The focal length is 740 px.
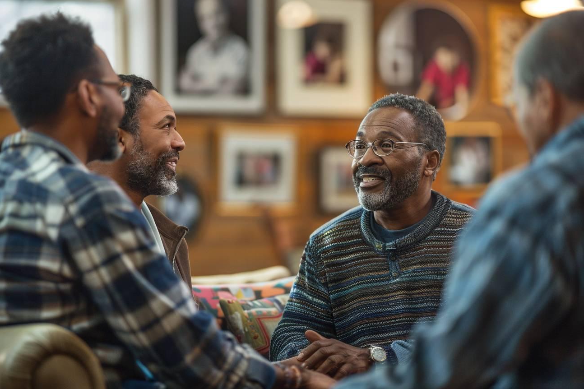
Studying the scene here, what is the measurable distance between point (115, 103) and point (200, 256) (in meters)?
4.50

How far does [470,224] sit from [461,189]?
5.73 m

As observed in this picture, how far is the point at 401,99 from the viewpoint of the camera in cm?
307

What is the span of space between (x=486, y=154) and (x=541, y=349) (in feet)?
19.2

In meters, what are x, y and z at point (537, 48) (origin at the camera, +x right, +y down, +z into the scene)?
(0.54, -0.32, 1.63)

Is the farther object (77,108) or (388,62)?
(388,62)

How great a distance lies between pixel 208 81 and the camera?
6508 mm

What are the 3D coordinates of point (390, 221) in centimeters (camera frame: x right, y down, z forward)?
(40, 11, 297)

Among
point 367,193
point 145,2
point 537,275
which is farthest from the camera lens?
point 145,2

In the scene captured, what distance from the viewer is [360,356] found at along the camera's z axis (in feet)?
8.61

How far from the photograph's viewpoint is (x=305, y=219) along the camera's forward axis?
22.2 feet

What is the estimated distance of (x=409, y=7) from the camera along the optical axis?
23.0 feet

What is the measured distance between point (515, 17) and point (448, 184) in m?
1.83

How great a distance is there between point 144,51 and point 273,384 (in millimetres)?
4821

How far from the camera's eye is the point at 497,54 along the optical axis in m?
7.27

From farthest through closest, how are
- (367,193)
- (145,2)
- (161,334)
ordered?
1. (145,2)
2. (367,193)
3. (161,334)

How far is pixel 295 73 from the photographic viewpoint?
6.72 metres

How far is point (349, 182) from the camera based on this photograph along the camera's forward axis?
22.3ft

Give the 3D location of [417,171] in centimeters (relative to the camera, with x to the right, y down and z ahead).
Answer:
(51, -9, 298)

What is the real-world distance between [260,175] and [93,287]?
485 cm

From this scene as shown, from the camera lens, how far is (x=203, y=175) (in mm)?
6531

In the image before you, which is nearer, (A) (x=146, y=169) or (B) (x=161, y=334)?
(B) (x=161, y=334)
